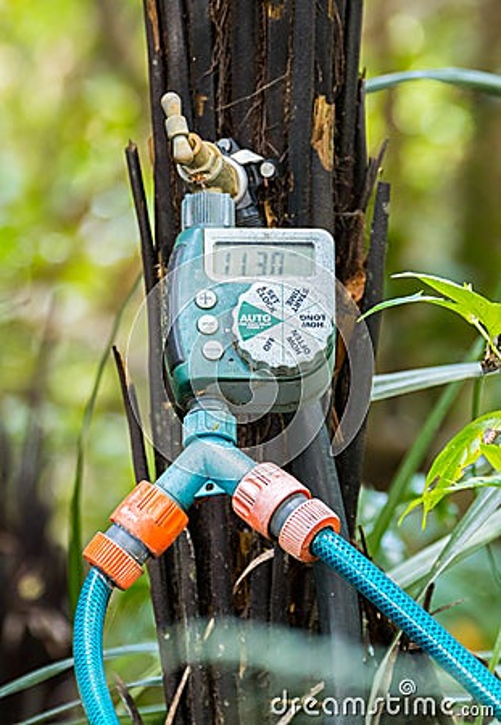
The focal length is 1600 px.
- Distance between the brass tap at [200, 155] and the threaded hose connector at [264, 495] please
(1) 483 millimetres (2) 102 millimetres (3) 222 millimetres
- 3
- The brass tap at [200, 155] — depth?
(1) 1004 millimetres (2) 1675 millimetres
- 1
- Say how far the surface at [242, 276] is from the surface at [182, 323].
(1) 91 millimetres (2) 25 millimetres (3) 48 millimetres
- 3
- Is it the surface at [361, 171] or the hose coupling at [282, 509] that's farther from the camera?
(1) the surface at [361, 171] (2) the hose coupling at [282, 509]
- 1
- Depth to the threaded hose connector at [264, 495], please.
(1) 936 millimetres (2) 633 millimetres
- 1
